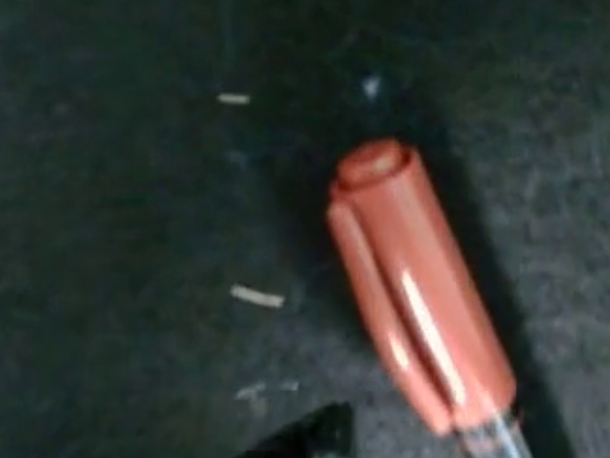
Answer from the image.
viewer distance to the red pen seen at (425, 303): 12 cm
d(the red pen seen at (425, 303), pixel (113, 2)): 6 cm
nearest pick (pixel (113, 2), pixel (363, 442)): Pixel (113, 2)
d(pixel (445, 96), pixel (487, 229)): 2 cm
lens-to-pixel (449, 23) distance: 11 cm
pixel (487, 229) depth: 12 cm
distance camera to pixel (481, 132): 12 cm
